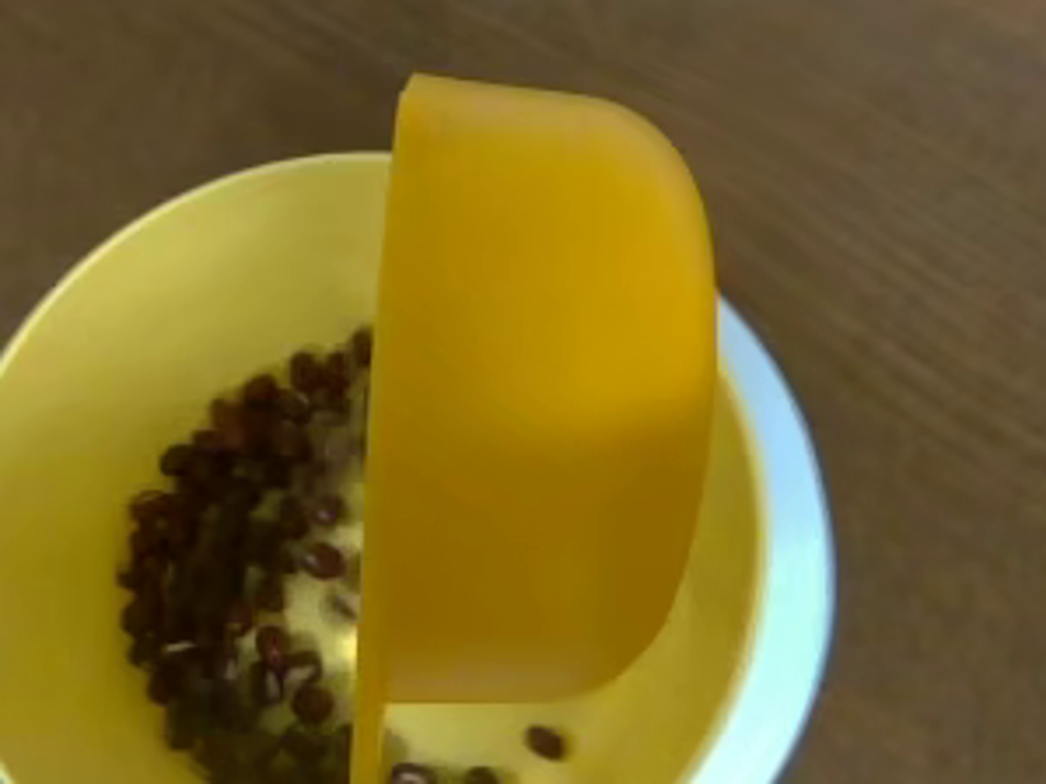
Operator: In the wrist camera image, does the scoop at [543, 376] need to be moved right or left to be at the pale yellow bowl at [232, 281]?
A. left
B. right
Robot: A
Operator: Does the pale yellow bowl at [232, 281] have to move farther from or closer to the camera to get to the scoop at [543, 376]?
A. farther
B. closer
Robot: B
